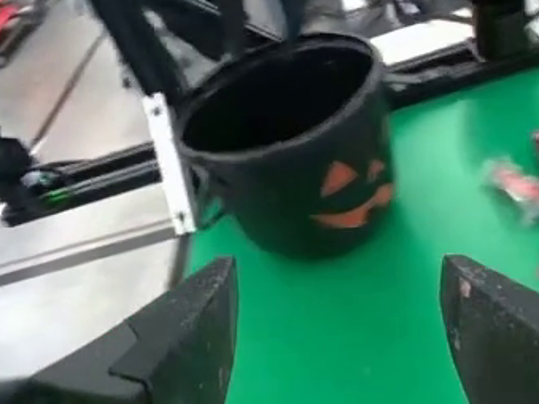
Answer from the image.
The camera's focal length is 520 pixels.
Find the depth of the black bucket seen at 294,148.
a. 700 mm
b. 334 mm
b
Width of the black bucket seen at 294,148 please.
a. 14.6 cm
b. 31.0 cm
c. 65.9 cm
a
